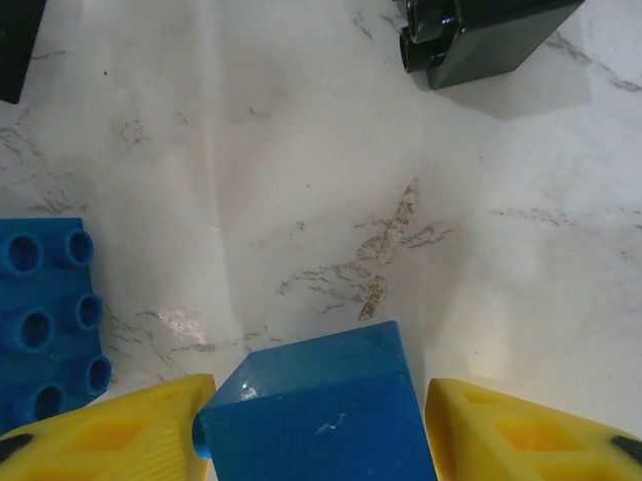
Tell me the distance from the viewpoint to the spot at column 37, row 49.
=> 10.3 centimetres
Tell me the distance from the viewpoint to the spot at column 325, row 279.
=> 9.8 centimetres
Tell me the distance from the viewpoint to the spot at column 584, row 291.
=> 9.1 centimetres
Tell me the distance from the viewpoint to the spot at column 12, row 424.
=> 7.9 centimetres
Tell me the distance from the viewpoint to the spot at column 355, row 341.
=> 8.9 centimetres
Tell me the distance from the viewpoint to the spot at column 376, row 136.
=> 9.5 centimetres
